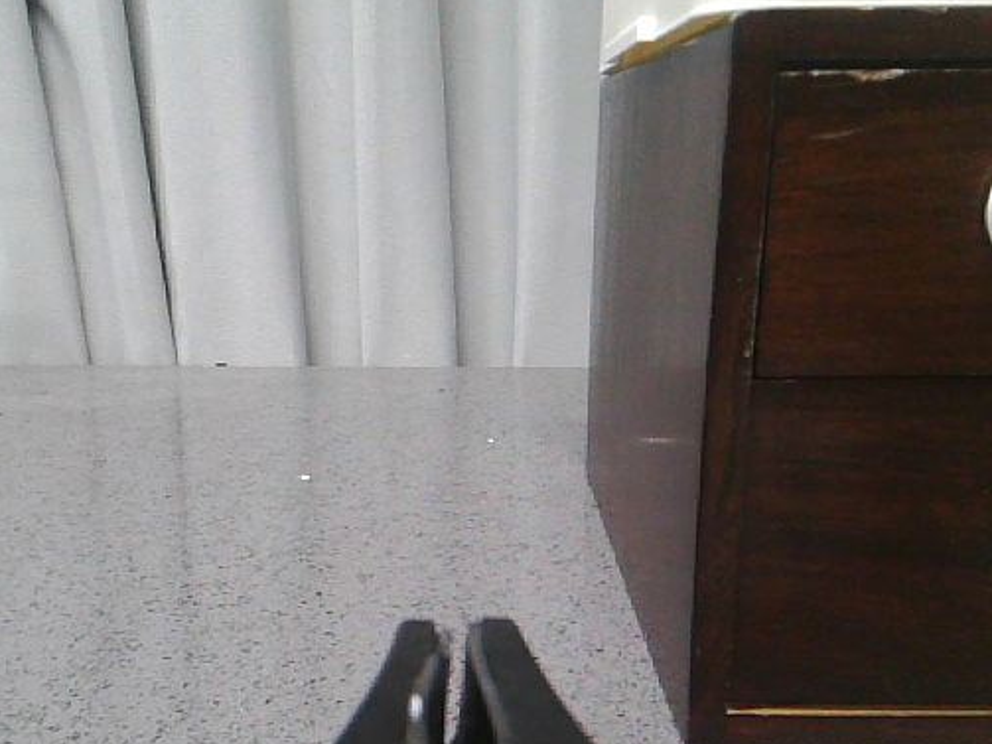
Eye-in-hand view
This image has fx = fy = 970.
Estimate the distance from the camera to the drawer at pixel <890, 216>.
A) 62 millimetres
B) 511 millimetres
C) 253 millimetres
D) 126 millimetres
C
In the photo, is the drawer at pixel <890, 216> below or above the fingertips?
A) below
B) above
B
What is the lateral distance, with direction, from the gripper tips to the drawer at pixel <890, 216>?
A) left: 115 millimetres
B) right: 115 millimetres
B
